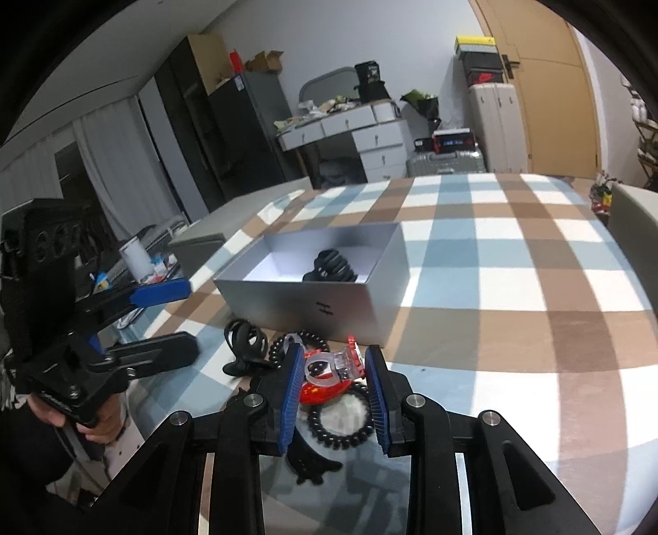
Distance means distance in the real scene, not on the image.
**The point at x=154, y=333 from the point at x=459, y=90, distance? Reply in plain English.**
The real-world distance between the point at x=154, y=333 and the point at x=459, y=90 is approximately 88.9 inches.

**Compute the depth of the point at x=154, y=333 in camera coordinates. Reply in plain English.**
Measured from the camera, the point at x=154, y=333 is 13.6 inches away.

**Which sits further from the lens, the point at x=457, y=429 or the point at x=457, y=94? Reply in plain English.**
Of the point at x=457, y=94 and the point at x=457, y=429, the one sitting further away is the point at x=457, y=94.

